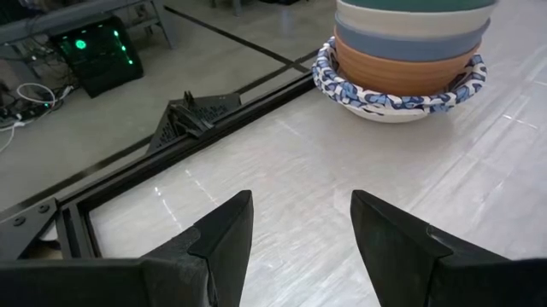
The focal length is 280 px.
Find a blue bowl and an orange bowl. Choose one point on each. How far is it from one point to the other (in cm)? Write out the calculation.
Blue bowl: pixel (377, 45), depth ≈ 25.2 cm
Orange bowl: pixel (399, 78), depth ≈ 26.2 cm
Offset in the image plane ≈ 3.7 cm
Depth offset = 26.2 - 25.2 = 1.0 cm
Straight-line distance = sqrt(offset in the image plane^2 + depth offset^2) = sqrt(3.7^2 + 1.0^2) = 3.8 cm
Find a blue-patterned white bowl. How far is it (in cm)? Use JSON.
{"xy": [380, 107], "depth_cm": 26.8}
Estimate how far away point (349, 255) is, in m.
0.234
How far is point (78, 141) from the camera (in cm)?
148.1
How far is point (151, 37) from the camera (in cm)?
253.0
